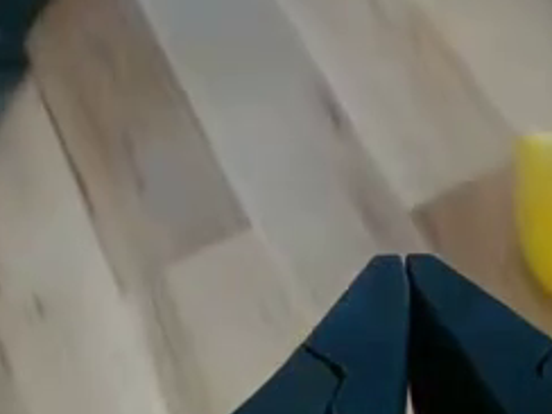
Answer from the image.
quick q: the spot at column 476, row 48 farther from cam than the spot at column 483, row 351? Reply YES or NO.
YES
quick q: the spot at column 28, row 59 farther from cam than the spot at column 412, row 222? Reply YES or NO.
YES
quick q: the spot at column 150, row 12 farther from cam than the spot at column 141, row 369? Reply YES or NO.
YES
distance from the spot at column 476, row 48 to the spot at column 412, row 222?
0.068 m
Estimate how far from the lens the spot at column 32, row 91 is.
0.257 m
